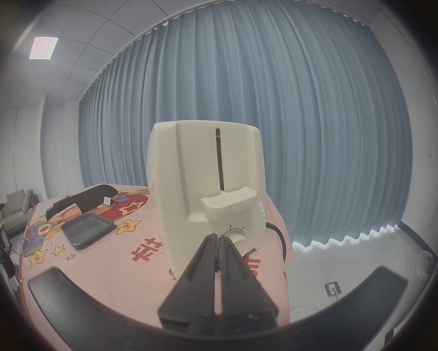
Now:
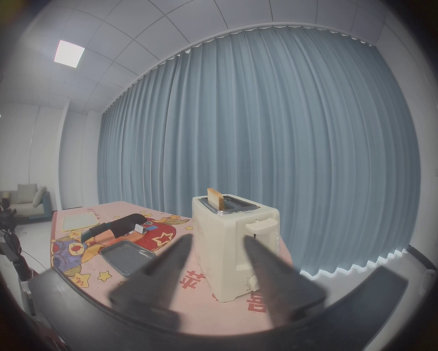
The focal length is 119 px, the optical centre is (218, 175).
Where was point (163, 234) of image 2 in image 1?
[133, 203]
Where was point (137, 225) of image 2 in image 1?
[105, 198]
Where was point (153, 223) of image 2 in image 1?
[125, 196]
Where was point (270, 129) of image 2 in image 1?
[253, 93]
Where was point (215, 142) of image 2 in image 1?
[195, 110]
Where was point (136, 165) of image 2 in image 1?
[116, 147]
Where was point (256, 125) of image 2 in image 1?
[238, 90]
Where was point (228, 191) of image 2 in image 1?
hidden
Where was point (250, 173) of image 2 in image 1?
hidden
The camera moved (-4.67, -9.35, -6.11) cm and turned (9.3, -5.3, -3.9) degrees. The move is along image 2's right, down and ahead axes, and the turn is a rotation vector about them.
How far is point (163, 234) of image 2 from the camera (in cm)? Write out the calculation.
Match in image 1: (133, 203)
Lens distortion: too large to triangulate
Estimated depth ≈ 39.9 cm
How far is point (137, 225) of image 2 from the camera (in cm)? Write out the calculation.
Match in image 1: (105, 198)
Lens distortion: too large to triangulate
Estimated depth ≈ 39.2 cm
